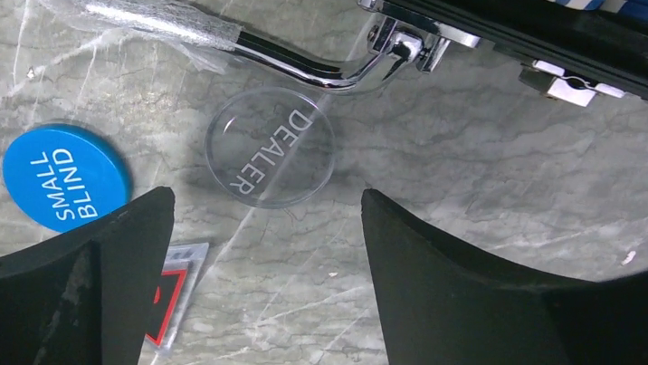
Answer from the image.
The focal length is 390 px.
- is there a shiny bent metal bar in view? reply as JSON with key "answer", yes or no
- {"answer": "yes"}
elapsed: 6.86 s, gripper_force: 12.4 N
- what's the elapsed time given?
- The elapsed time is 6.86 s.
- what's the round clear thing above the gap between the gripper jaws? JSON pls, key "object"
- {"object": "dealer button"}
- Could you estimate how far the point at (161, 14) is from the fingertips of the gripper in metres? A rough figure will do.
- 0.07 meters.
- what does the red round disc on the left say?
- It's blue, and says SMALL BLIND.
